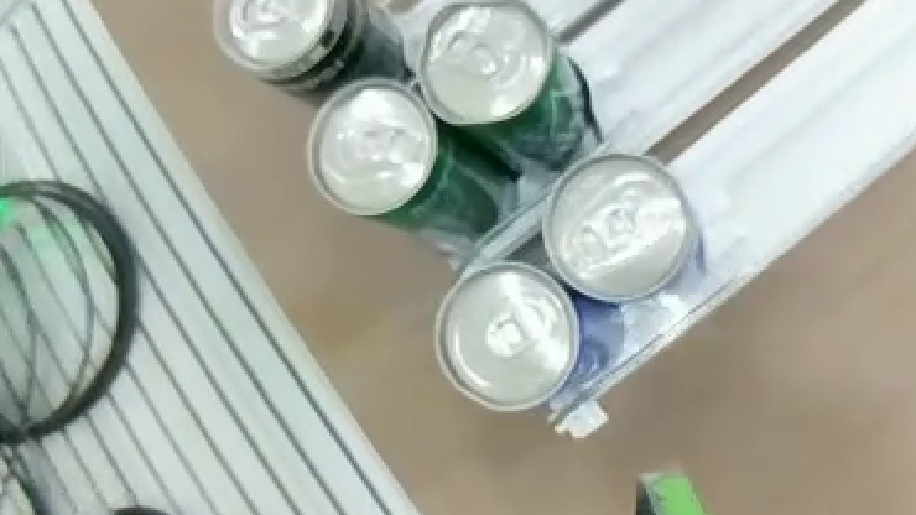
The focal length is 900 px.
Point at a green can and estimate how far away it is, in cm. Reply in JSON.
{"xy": [496, 75], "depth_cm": 31.6}
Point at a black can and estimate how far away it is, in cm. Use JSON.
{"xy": [298, 25], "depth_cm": 33.6}
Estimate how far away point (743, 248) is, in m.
0.415
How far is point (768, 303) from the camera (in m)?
0.418
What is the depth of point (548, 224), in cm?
30.6
